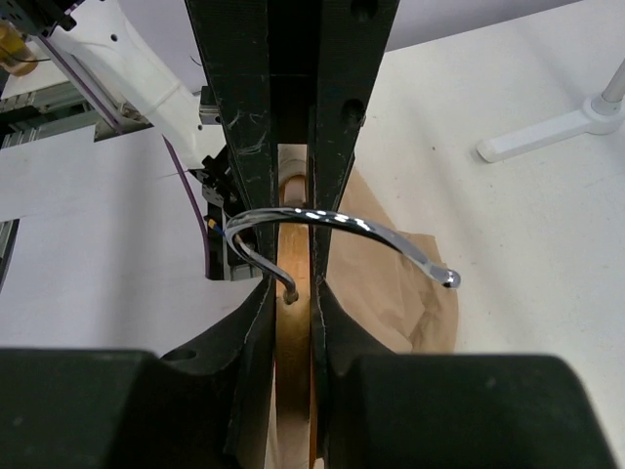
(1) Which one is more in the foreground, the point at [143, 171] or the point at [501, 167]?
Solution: point at [501, 167]
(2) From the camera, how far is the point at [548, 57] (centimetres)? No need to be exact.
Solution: 64
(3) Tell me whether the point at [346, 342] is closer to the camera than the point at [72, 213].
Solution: Yes.
